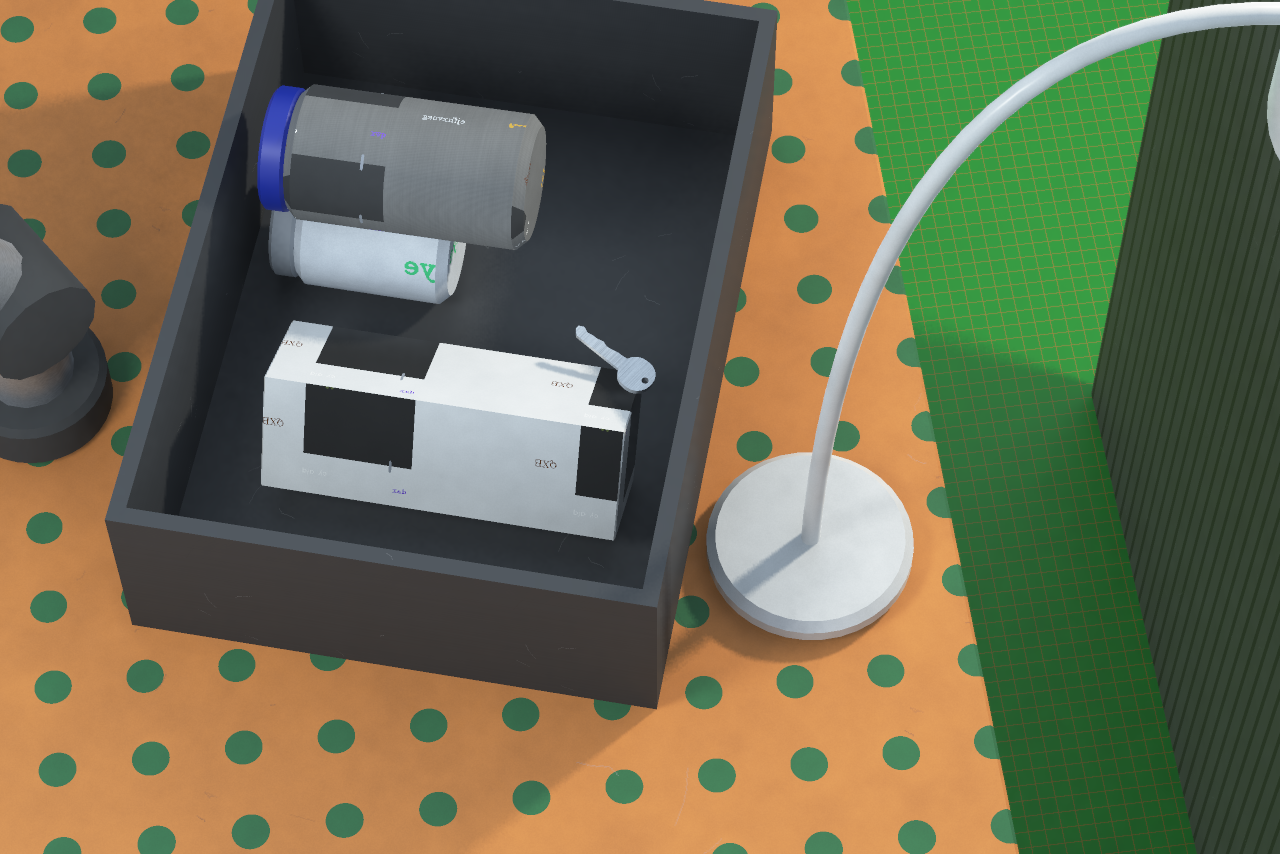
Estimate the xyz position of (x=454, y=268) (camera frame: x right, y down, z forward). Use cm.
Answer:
(-10.9, -9.3, 212.9)

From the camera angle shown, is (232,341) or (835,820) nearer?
(835,820)

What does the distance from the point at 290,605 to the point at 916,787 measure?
1.172 ft

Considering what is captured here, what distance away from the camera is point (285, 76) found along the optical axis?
2185 mm

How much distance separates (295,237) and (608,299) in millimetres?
190

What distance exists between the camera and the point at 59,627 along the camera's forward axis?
2043mm

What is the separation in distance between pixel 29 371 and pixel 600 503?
0.326 metres

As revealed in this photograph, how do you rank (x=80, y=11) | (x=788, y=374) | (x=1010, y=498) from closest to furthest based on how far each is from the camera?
(x=788, y=374), (x=80, y=11), (x=1010, y=498)

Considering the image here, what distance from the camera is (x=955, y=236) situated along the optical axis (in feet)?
10.830

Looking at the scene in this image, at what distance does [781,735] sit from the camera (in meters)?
2.007

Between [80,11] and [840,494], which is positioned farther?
[80,11]

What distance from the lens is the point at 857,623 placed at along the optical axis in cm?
202.8

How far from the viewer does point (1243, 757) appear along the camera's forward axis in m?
2.772

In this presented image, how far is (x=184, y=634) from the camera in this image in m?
2.040

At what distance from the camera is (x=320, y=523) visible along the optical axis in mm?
2074

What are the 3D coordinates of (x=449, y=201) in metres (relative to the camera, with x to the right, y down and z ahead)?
(-0.106, -0.126, 2.026)

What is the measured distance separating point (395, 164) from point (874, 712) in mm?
405
